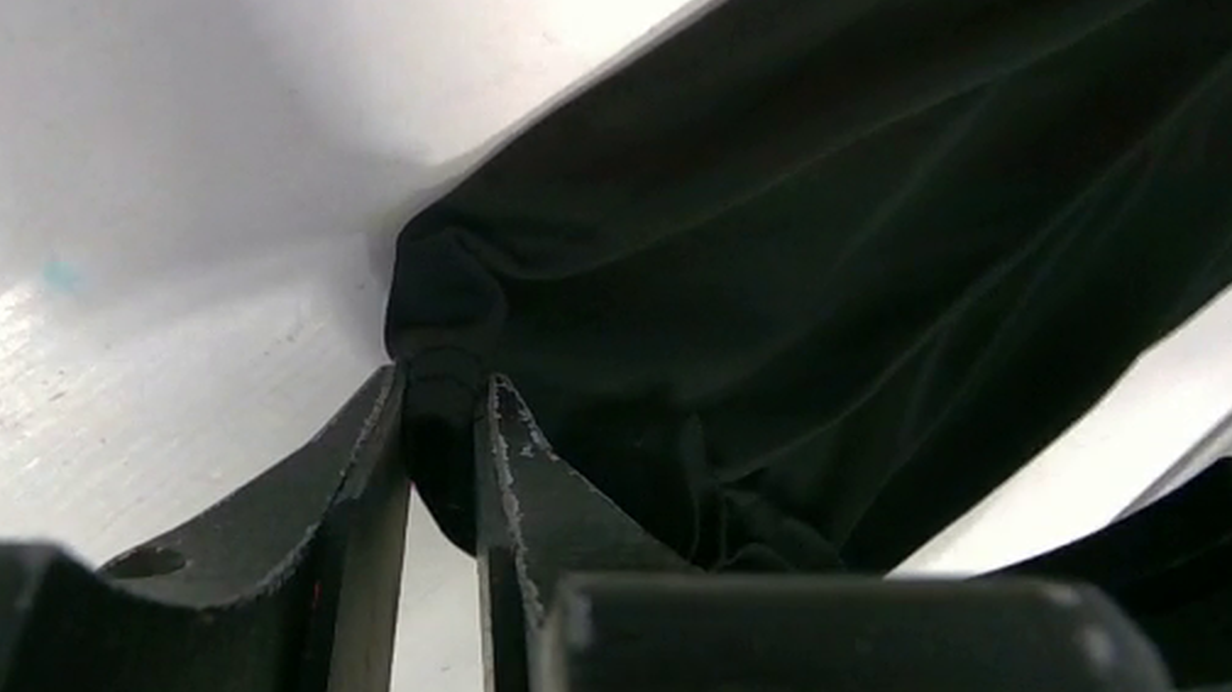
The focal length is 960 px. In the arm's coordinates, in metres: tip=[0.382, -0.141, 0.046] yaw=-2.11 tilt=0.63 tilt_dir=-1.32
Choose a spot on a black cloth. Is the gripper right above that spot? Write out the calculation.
Black cloth: at (834, 253)
Spot straight below the gripper: (362, 297)
Error right in the image: about 0.114 m
Error up in the image: about -0.012 m (measured in the arm's xy plane; from this camera angle, the point appears above the landing spot)
Image right, in the arm's axes = (cos(yaw), sin(yaw)) = (cos(-2.11), sin(-2.11)) = (-0.513, -0.858)
Image up, in the arm's axes = (-sin(yaw), cos(yaw)) = (0.858, -0.513)
Move = error right * image right + error up * image up = 0.114 * (-0.513, -0.858) + (-0.012) * (0.858, -0.513) = (-0.069, -0.092) m
Target = tip + move = (0.382, -0.141) + (-0.069, -0.092) = (0.313, -0.233) m
Distance to move = sqrt((-0.069)^2 + (-0.092)^2) = 0.115 m
Lined up (within 0.02 m)? 0.115 >= 0.02, so no
